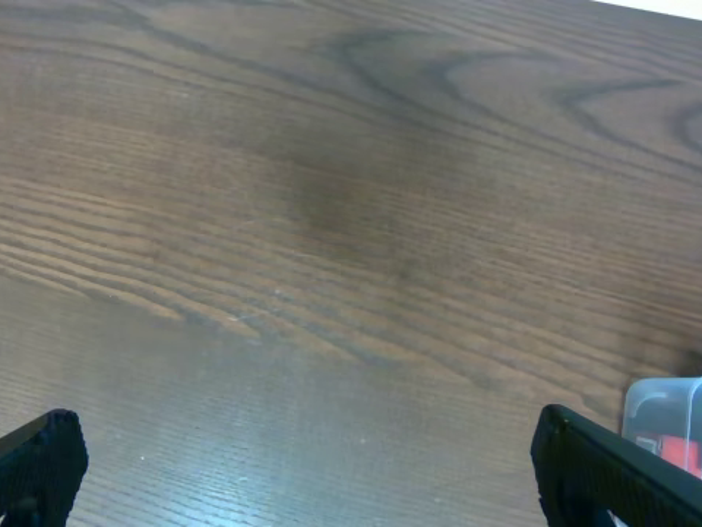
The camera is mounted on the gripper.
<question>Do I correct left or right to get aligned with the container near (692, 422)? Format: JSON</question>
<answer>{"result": "right"}</answer>
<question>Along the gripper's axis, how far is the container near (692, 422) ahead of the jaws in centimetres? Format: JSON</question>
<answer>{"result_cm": 15.2}</answer>
